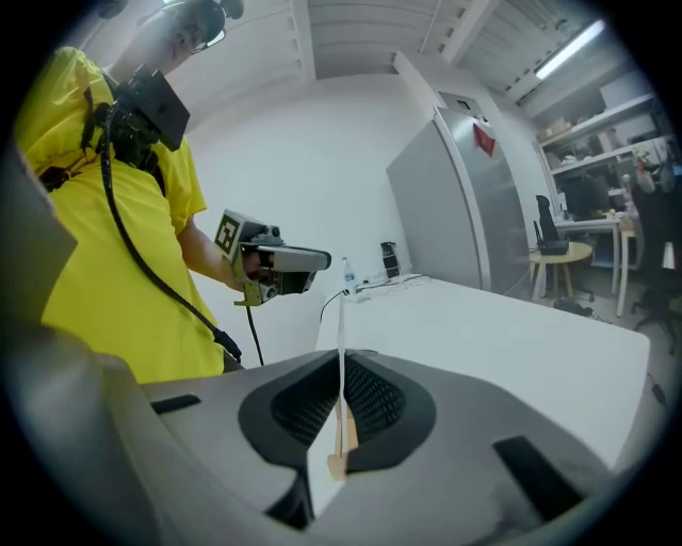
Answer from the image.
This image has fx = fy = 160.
distance from camera to pixel (425, 162): 629 millimetres
camera-to-pixel (196, 219) distance: 1070 millimetres
closer to camera (pixel (432, 254) vs pixel (304, 180)): pixel (432, 254)
distance camera to pixel (221, 158): 1022 millimetres
sensor-to-pixel (256, 151) distance: 1021 millimetres
depth reading for pixel (302, 318): 1130 millimetres
pixel (302, 318) → pixel (304, 180) length: 997 millimetres
distance between pixel (221, 158) and pixel (256, 151): 363 millimetres
